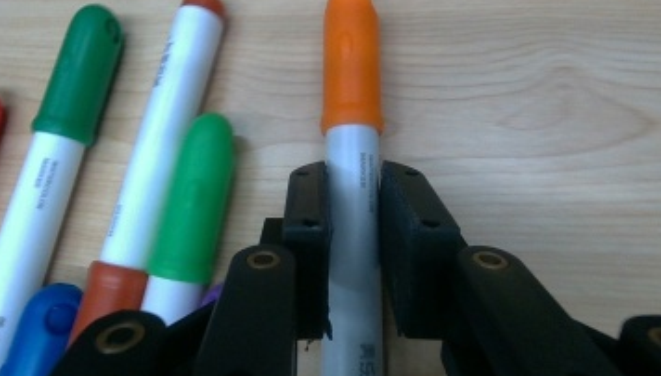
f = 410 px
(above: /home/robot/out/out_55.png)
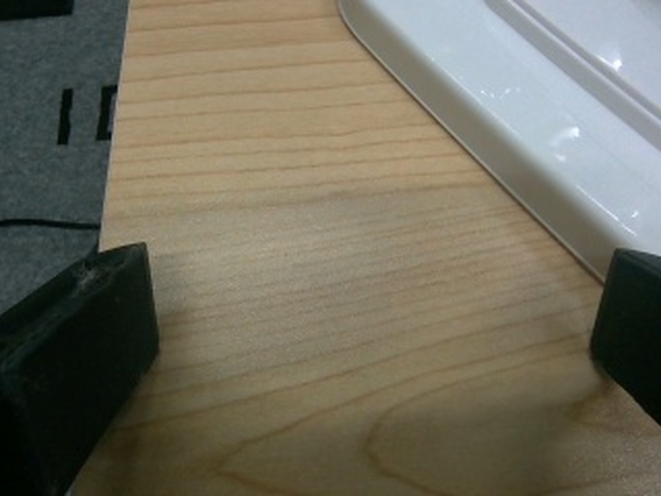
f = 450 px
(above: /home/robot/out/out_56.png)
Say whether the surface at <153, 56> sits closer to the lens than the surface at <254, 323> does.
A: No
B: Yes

A

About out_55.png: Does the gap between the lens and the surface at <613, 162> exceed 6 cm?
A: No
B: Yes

B

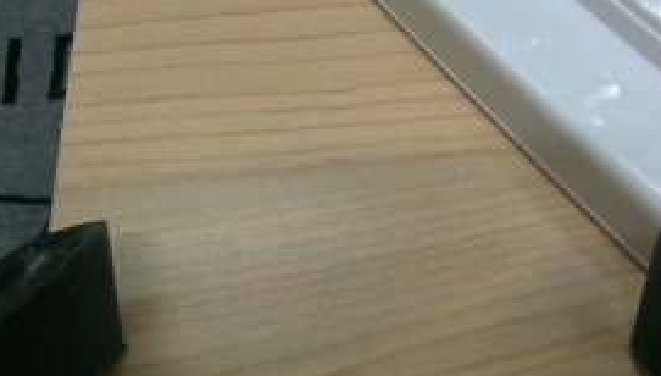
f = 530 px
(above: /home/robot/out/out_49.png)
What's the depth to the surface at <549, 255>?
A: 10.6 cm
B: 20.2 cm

A

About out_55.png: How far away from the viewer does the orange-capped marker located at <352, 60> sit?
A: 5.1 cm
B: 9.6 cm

B

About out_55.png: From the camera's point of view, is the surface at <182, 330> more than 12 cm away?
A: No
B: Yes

A

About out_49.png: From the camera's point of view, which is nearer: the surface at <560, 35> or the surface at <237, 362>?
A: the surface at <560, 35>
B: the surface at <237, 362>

B

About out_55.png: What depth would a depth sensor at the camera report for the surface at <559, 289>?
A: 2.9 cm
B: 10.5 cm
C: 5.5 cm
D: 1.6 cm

B

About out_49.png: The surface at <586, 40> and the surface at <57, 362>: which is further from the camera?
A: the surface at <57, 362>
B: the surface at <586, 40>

B

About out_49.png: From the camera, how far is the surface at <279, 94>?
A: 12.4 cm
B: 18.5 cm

A

